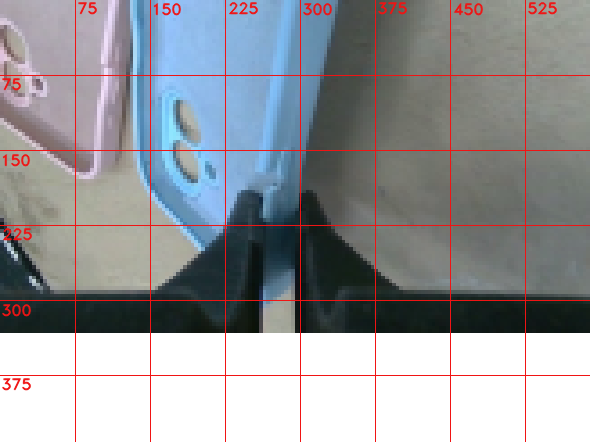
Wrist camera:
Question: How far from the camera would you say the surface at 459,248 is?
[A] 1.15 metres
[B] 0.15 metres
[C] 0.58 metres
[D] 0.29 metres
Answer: B

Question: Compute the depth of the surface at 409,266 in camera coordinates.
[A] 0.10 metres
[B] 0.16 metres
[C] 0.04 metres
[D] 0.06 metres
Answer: B

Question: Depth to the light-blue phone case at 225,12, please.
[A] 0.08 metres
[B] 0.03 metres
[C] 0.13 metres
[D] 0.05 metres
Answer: C

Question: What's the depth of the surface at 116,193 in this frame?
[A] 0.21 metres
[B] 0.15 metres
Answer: A

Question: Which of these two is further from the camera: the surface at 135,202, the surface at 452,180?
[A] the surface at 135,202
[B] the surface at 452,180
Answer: A

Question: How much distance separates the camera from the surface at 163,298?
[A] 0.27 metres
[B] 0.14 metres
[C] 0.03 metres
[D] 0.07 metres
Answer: C

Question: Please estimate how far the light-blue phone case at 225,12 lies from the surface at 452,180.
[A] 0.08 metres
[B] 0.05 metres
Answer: A

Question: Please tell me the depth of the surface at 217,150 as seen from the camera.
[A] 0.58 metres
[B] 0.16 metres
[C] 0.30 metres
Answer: B

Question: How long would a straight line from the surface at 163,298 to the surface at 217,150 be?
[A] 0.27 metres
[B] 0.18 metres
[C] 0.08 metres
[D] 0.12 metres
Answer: D

